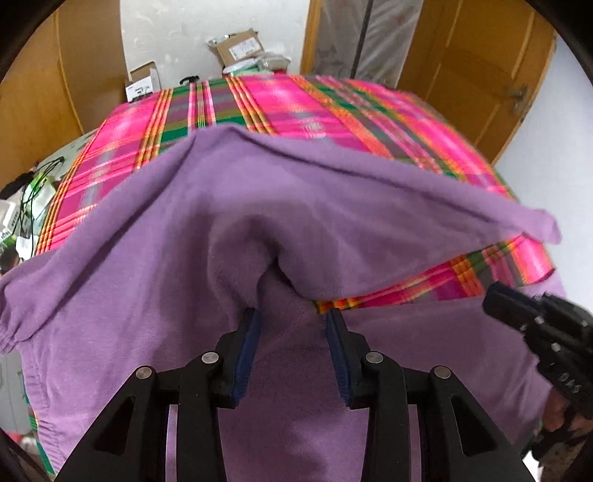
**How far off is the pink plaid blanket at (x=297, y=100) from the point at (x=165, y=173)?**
approximately 25.4 centimeters

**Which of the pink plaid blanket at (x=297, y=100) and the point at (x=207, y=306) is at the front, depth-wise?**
the point at (x=207, y=306)

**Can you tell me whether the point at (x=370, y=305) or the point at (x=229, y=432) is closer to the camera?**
the point at (x=229, y=432)

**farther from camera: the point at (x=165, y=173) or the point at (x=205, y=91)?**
the point at (x=205, y=91)

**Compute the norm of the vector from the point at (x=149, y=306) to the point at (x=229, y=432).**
approximately 8.9 centimeters

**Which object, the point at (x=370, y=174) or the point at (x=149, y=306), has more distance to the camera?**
the point at (x=370, y=174)

